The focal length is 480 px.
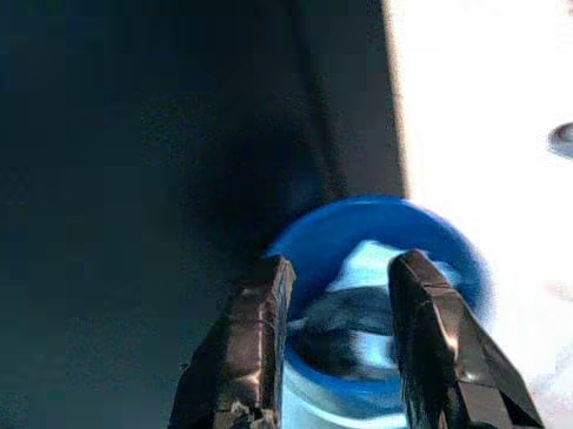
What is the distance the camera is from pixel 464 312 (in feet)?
0.257

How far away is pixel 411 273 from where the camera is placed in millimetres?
91

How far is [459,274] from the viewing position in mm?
596

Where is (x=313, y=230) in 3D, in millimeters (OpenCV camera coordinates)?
(39, 23, 678)

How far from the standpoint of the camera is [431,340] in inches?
2.94

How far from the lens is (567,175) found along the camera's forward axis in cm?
91.4

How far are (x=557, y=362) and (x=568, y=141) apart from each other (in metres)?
0.473

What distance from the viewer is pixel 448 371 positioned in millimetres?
69

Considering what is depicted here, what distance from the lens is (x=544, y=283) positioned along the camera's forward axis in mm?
790

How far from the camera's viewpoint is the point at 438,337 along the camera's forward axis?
0.073 m

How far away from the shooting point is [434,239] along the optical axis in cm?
62.5

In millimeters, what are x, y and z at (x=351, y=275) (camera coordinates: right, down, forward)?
(94, 89, 692)

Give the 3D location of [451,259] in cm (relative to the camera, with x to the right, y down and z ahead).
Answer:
(21.2, 5.8, 60.9)
